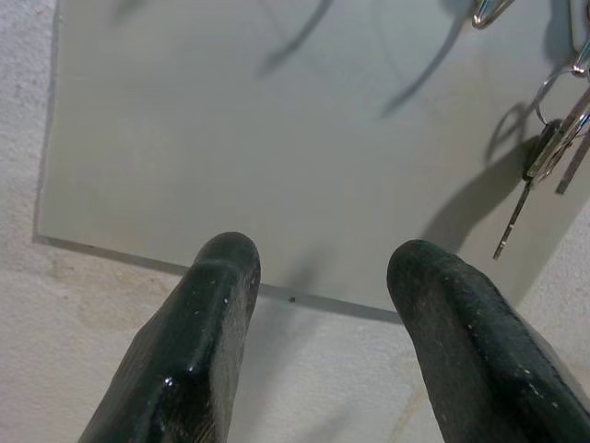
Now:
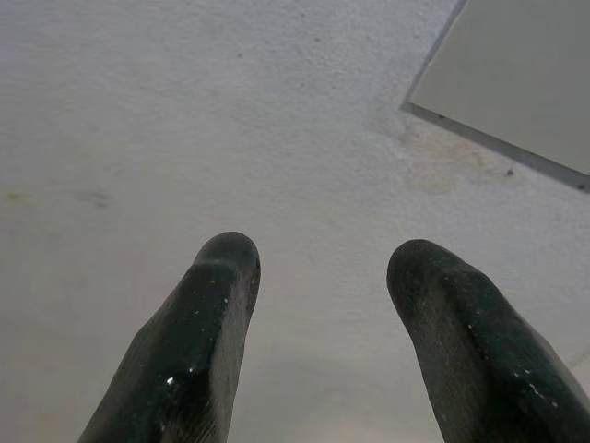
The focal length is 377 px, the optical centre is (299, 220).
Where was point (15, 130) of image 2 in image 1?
out of view
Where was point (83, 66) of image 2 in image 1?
out of view
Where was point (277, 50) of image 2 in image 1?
out of view
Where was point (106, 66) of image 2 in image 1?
out of view
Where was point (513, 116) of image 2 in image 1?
[176, 237]
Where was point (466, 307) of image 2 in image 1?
on the gripper
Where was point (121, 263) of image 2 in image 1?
out of view
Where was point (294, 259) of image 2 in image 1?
out of view
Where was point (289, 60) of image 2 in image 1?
out of view
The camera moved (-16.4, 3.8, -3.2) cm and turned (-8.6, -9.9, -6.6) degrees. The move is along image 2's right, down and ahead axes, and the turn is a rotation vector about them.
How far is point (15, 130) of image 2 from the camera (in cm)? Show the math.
Match in image 1: out of view, so can't triangulate
Estimated depth ≈ 26.4 cm
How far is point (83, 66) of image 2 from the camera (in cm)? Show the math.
Match in image 1: out of view, so can't triangulate
Estimated depth ≈ 23.7 cm
